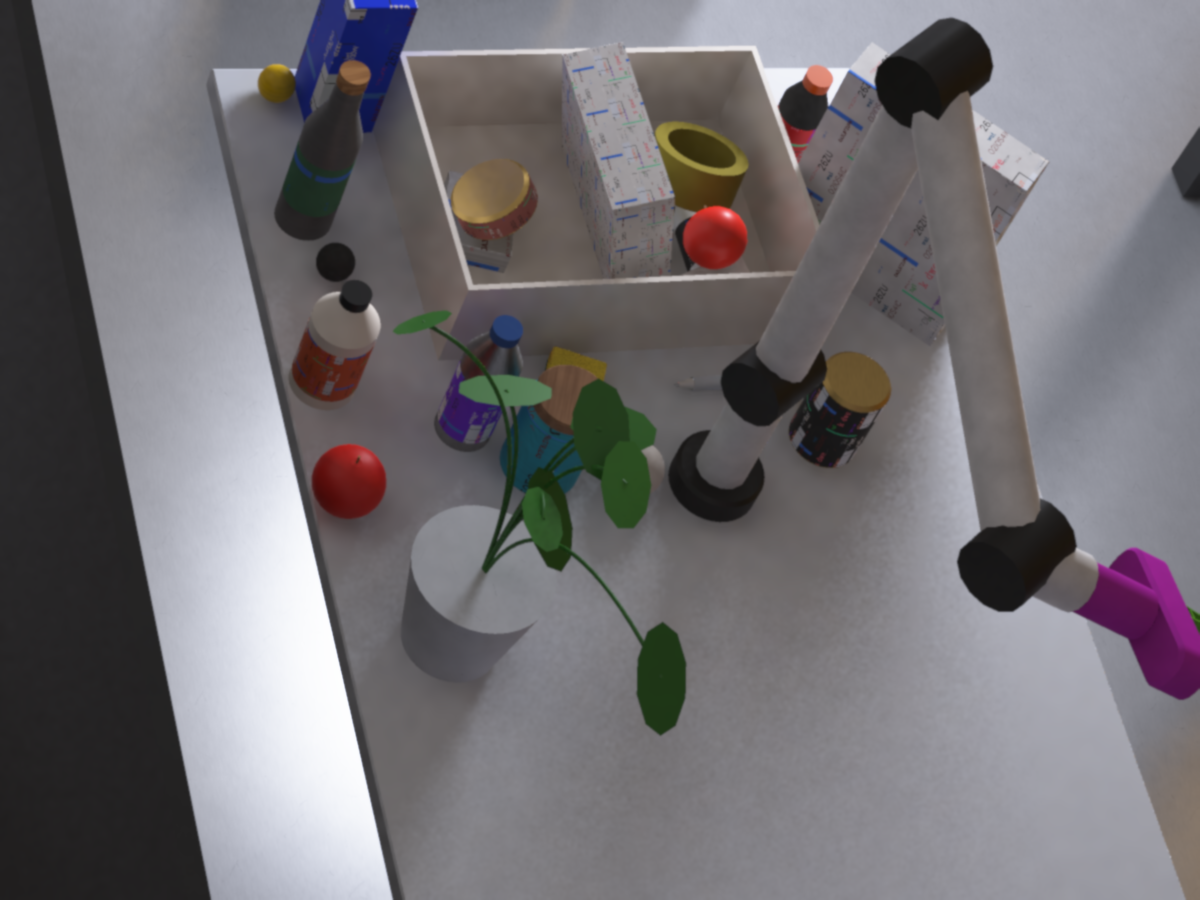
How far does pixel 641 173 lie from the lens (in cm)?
345.4

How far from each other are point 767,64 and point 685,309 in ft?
5.440

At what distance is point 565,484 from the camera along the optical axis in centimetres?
338.9

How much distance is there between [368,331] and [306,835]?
3.373 feet

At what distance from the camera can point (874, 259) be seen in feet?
11.894

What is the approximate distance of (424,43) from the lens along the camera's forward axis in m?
4.925

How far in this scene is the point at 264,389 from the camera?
14.779 feet

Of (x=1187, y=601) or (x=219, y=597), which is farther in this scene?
(x=1187, y=601)

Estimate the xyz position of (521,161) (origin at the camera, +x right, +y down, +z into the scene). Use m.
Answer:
(-0.083, -0.304, 3.641)

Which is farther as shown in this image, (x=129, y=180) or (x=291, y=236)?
(x=129, y=180)

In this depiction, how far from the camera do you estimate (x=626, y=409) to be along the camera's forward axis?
307.0 cm

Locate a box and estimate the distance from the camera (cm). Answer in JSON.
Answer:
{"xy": [355, 40], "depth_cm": 346.8}

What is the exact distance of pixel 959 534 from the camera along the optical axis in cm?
353.4

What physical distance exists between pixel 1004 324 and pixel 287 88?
0.949m

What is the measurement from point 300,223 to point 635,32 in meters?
1.661

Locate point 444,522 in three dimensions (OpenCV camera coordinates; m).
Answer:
(-0.144, 0.067, 3.201)

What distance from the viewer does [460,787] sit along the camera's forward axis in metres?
3.194
